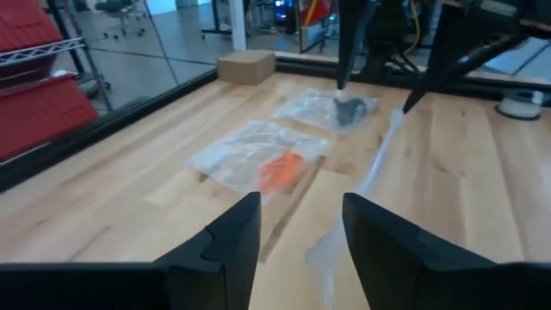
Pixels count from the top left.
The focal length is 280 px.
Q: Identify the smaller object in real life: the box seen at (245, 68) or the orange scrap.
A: orange scrap
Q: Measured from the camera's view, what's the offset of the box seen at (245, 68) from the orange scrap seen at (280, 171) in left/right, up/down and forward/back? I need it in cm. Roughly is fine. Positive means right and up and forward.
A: -8, 22, 26
